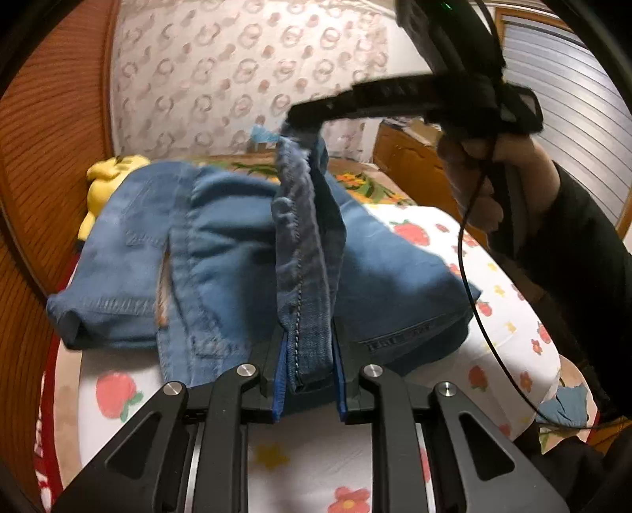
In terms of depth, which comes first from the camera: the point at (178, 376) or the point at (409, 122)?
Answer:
point at (178, 376)
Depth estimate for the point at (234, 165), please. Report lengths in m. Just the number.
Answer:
1.089
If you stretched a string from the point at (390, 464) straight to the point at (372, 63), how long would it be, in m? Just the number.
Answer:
2.241
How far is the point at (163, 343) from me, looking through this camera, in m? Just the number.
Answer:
0.146
